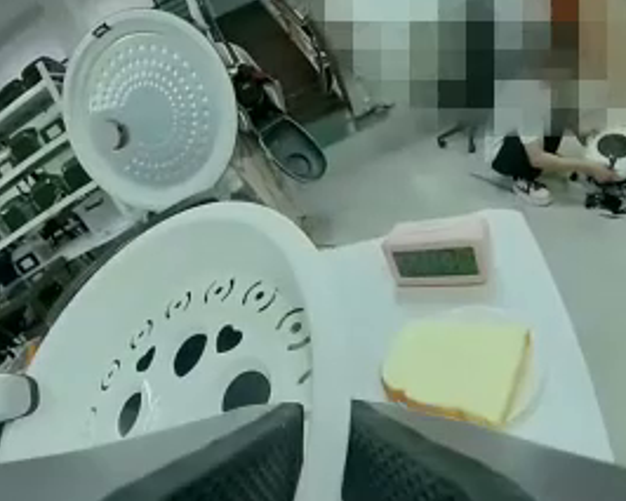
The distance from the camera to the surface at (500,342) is 12 inches.
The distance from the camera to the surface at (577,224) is 55 inches.
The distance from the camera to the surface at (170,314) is 7 inches.
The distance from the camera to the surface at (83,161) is 18 inches.
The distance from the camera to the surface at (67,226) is 115 inches.
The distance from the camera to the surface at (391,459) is 3 inches.
